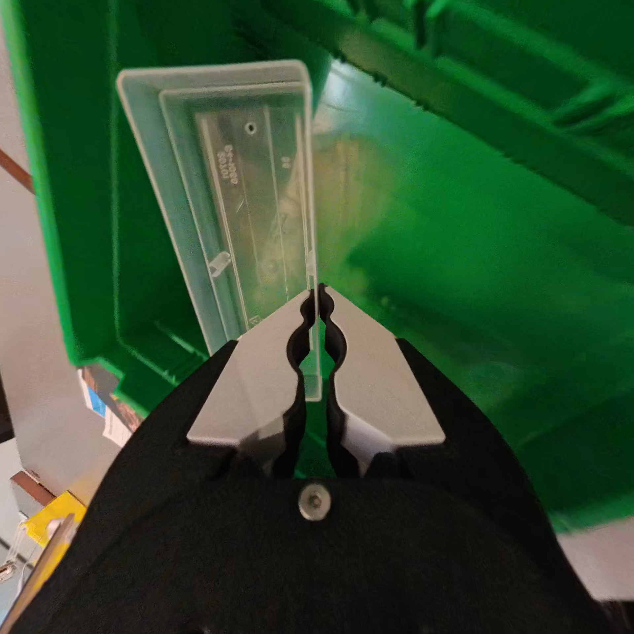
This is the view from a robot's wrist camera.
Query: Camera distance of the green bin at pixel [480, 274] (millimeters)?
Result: 149
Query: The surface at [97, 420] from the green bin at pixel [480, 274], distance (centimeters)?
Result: 61.1
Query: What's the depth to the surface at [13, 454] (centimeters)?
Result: 324.8
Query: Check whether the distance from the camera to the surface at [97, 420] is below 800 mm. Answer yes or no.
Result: yes
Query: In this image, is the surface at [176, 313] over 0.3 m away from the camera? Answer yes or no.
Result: no
